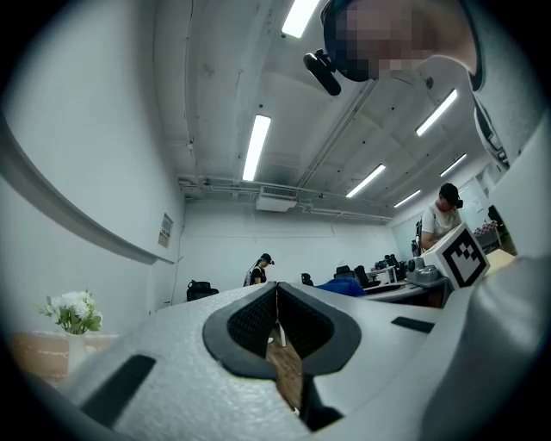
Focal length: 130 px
How far are the spot at x=245, y=201 and the spot at x=343, y=231 from each other, in m? Tell me briefly.
Around 3.48 metres.
Is the spot at x=385, y=269 at a shallower depth than the spot at x=204, y=263? (Y/N)
N
Say the depth of the spot at x=353, y=112. Use m. Tell me briefly.
Roughly 1.75 metres.
